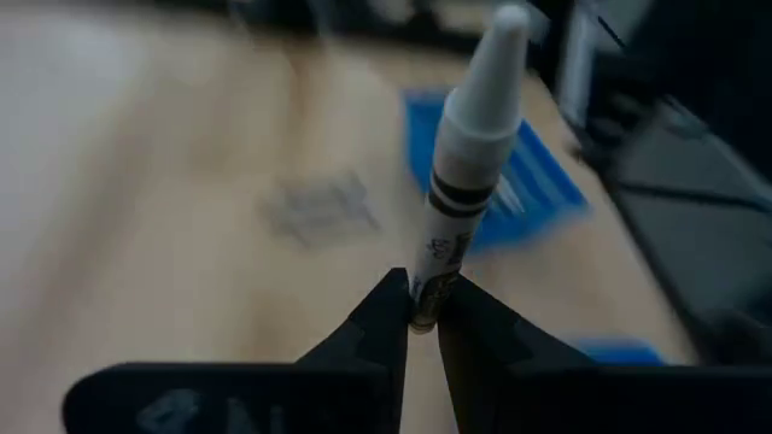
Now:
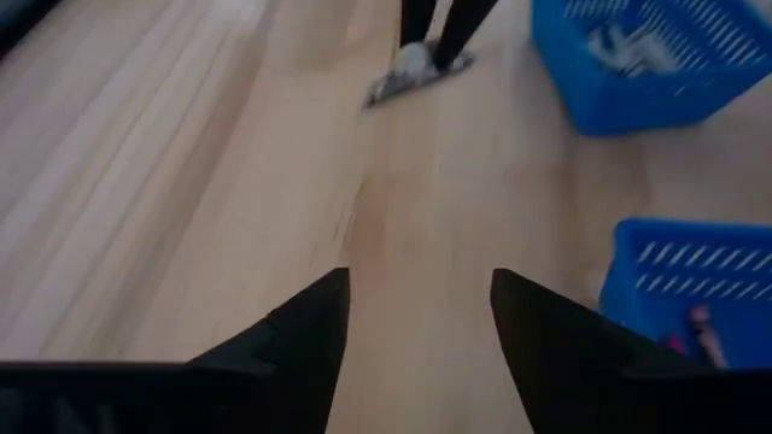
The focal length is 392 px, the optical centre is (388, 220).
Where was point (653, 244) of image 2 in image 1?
hidden
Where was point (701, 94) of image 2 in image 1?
[536, 226]
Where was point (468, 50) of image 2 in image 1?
[356, 168]
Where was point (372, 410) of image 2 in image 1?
out of view
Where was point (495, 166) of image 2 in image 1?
hidden
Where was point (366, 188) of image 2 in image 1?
[266, 310]
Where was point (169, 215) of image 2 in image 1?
[22, 356]
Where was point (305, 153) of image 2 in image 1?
[199, 273]
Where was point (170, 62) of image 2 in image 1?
[26, 159]
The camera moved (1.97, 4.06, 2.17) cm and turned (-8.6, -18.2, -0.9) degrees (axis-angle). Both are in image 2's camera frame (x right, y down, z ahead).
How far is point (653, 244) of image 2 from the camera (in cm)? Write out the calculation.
In image 1: hidden, so can't triangulate
Depth by eye ≈ 17.5 cm
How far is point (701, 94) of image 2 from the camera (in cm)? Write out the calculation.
In image 1: (536, 226)
Lens distortion: small
With the camera's turn undone = (536, 226) rotated by (8.6, 18.2, 0.9) degrees = (707, 165)
Parallax in y = 165 - 94 = 71 px
Pixels from centre = 165 - 220 = -55 px
Depth = (focal length · move down - pixels from centre · move ahead) / parallax = (392 · 4.06 - (-55) · 2.17) / 71 = (1591.52 - (-119.35)) / 71 = 1710.87 / 71 = 24.1 cm
